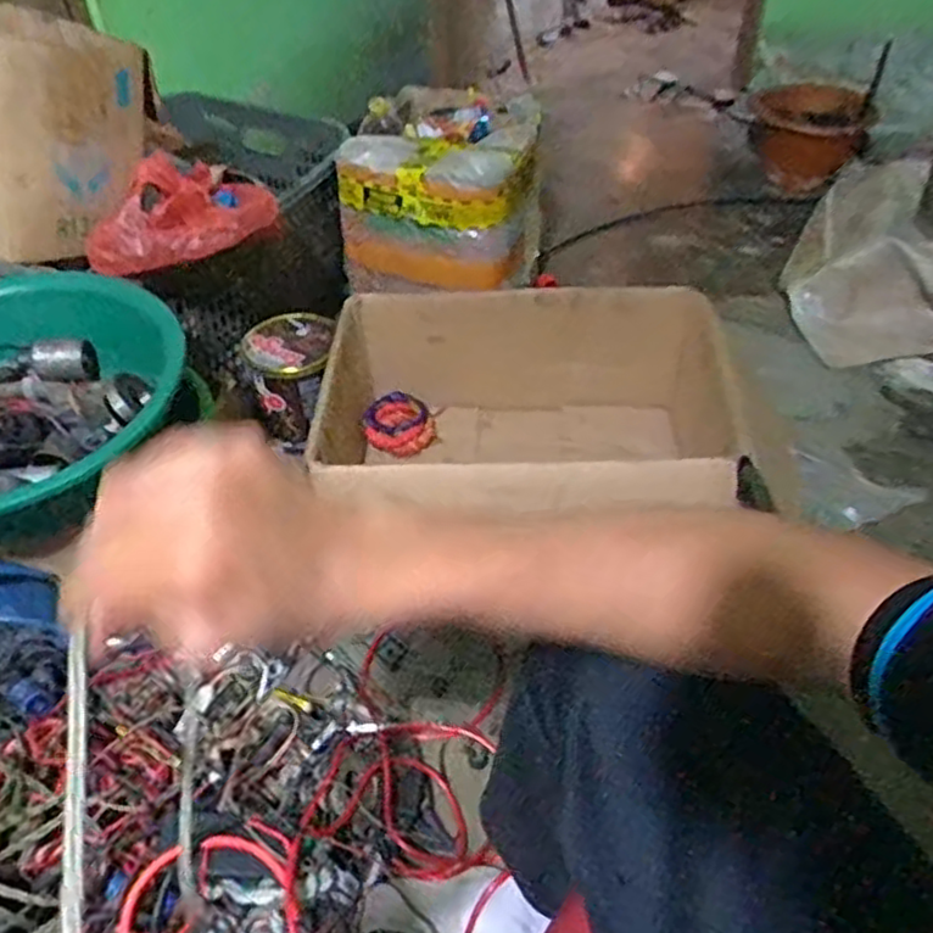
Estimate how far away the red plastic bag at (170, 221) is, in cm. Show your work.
Edges: (84, 247), (278, 201)
Real size ≈ 24.8 cm
Apparent size = √((278 - 84)² + (247 - 201)²) = 199 px
Focal length ≈ 810 px
Depth = focal length × real size / apparent size = 810 × 24.8 / 199 = 100.9 cm
